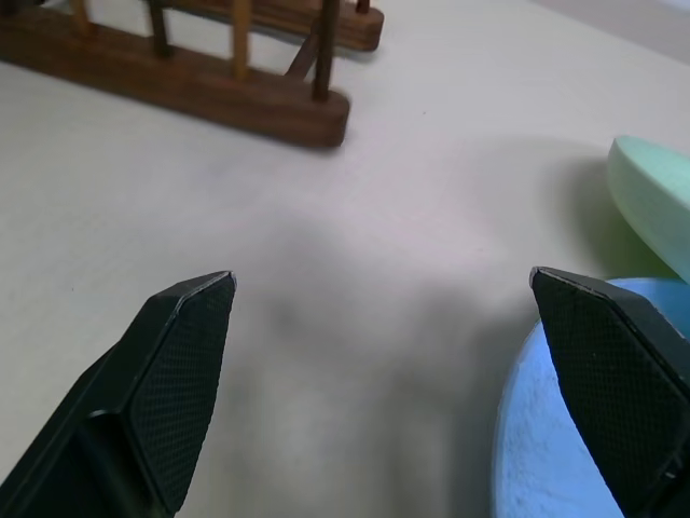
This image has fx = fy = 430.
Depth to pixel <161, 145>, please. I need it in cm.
19.8 cm
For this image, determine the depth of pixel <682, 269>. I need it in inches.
6.3 in
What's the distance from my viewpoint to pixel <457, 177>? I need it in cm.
22.5 cm
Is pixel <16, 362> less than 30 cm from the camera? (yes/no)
Yes
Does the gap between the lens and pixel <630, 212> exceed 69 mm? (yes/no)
Yes
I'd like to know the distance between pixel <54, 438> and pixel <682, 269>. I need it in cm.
19.8 cm
